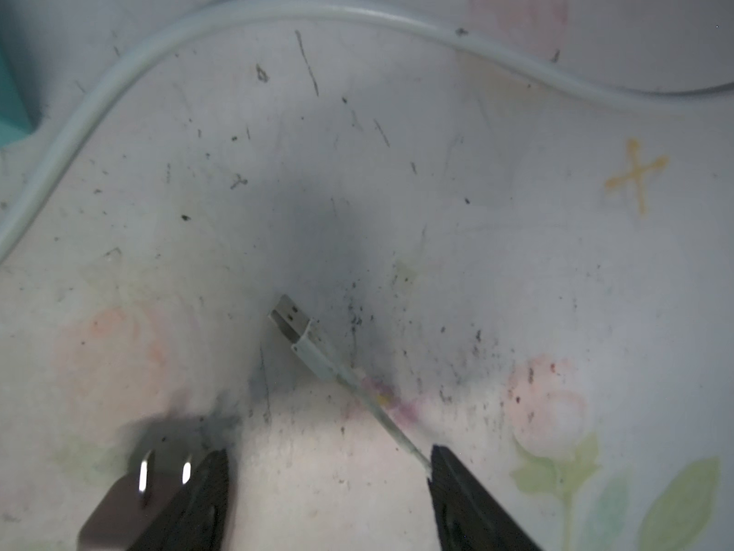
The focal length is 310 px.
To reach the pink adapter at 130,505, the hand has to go left.
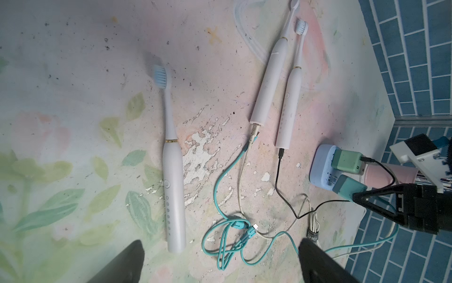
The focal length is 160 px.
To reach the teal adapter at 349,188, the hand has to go right.
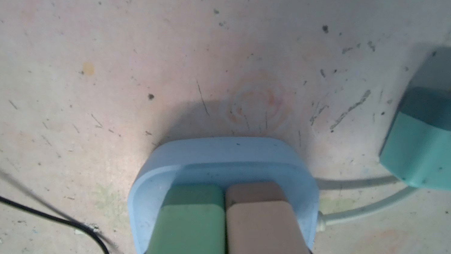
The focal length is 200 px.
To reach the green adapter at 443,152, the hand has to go right.
